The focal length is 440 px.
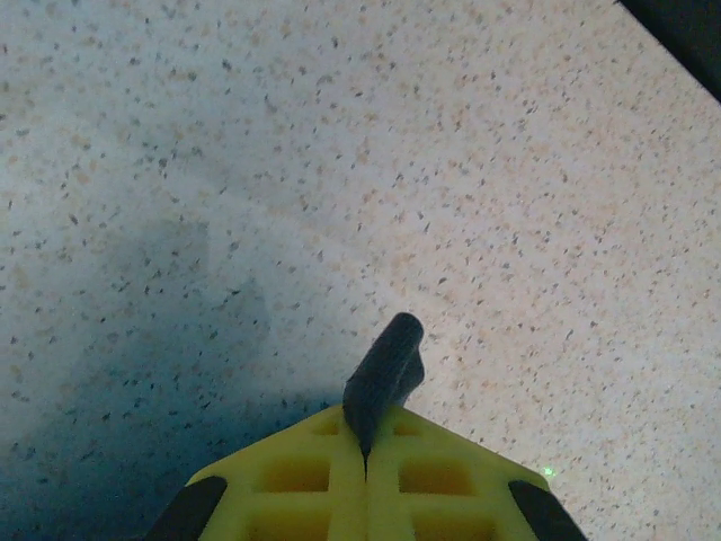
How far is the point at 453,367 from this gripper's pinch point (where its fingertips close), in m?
0.117

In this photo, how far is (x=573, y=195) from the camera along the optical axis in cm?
22.8

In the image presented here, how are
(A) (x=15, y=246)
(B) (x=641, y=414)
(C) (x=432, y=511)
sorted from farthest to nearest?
(B) (x=641, y=414) > (A) (x=15, y=246) > (C) (x=432, y=511)

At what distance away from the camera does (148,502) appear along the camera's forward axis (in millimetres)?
153

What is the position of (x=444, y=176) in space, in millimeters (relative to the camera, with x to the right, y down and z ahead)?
(38, -42, 196)

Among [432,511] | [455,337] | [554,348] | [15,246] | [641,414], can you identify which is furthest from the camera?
[641,414]

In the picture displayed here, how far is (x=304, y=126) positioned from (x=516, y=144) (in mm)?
106

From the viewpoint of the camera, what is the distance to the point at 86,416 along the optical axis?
0.144 m

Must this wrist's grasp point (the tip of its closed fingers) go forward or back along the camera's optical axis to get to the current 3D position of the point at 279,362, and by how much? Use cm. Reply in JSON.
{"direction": "forward", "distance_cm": 7.7}

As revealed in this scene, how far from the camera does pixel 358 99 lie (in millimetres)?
178

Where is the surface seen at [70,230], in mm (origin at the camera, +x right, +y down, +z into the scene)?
(-94, -13, 140)

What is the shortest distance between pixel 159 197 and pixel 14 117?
0.046 metres

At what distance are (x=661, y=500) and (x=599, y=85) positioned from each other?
0.825ft

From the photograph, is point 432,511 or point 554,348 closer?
point 432,511

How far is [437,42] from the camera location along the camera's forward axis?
19.2cm

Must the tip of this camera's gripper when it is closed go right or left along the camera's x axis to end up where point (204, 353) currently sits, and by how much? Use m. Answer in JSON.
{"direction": "left", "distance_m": 0.058}

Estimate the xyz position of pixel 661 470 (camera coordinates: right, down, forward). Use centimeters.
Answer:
(18.6, 12.4, 26.7)

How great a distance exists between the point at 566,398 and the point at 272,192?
0.608ft

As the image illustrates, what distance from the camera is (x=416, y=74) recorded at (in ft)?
0.618

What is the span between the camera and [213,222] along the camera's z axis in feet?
0.518

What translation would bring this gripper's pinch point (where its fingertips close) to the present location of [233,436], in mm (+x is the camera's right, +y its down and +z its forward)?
(-49, 28, 71)

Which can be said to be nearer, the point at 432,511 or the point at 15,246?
the point at 432,511

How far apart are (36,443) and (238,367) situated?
6.6 centimetres

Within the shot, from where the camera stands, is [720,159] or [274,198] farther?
[720,159]

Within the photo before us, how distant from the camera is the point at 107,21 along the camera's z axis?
0.467ft

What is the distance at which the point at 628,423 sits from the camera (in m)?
0.253

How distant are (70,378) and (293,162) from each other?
0.107m
